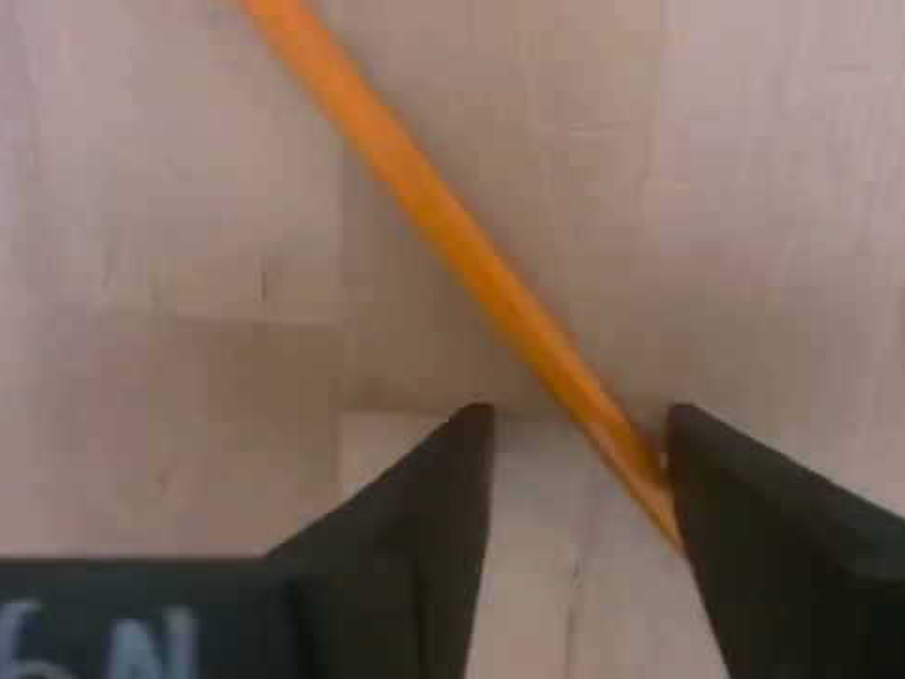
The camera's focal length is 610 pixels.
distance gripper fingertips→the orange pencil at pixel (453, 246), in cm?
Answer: 4.5
